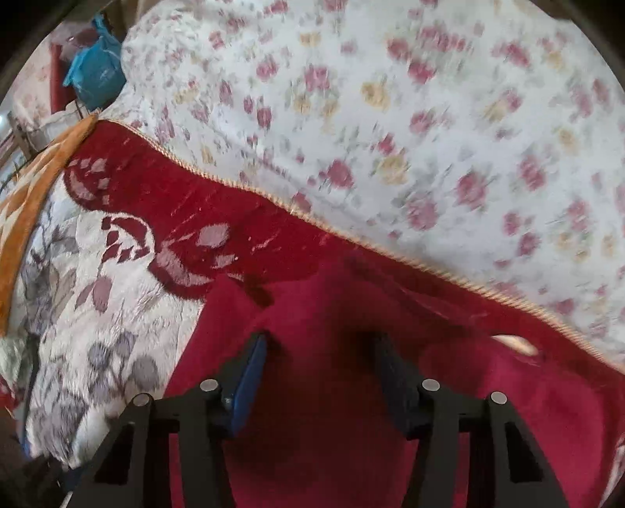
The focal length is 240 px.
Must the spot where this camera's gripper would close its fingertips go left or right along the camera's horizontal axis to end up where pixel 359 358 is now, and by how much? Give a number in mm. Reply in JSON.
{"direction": "right", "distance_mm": 20}

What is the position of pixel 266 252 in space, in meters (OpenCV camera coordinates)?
(-0.040, -0.021, 0.200)

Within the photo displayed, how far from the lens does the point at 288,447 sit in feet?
0.291

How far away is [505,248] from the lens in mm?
152

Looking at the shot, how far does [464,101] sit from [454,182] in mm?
69

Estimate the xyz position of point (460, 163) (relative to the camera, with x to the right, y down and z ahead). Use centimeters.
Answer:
(11.0, -8.6, 14.3)

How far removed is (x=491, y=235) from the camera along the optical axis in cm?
15.5

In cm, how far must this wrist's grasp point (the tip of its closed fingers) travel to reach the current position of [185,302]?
10.4

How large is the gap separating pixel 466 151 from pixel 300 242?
6.30 inches

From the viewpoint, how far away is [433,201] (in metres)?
0.167

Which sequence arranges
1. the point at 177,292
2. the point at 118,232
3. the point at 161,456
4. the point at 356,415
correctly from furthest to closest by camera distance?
1. the point at 118,232
2. the point at 177,292
3. the point at 356,415
4. the point at 161,456

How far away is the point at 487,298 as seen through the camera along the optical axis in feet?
0.575

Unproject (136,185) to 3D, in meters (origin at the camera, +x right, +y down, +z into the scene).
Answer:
(-0.235, -0.121, 0.238)

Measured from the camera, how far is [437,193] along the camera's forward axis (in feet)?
0.532

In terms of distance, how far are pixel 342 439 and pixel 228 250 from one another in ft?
0.547

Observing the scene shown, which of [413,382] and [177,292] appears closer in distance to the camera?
[413,382]

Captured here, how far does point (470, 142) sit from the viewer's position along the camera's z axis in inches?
5.16

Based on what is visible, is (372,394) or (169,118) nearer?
(372,394)

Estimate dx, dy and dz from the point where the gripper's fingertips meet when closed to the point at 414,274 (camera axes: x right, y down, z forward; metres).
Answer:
(0.086, -0.039, 0.068)

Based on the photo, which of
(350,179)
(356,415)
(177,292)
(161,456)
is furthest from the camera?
(350,179)

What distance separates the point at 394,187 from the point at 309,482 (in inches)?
7.97

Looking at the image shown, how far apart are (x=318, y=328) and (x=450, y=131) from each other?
0.552 feet

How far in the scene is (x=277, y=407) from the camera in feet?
0.323

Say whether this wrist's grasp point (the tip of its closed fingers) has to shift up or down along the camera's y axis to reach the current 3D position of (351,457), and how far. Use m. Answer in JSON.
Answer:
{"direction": "down", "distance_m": 0.045}

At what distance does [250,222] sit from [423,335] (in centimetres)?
17.5

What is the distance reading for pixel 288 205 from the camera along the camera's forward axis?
23.7 cm

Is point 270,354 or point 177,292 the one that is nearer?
point 270,354
